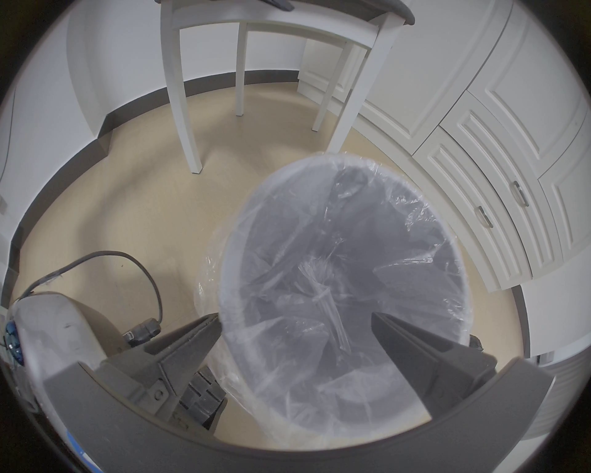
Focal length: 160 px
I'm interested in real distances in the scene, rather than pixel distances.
Estimate the distance that separates pixel (375, 228) and pixel (244, 293). -> 15.9 cm
In this picture, how far from the camera is pixel (315, 205)? -> 15.5 cm
What depth would a depth sensor at the camera report for pixel (375, 228)? -> 17.5 cm
Compared with pixel (244, 293), is pixel (207, 200) farther from the camera? -> Yes
What's the distance to pixel (257, 148) from the camera position? -> 46.9 cm
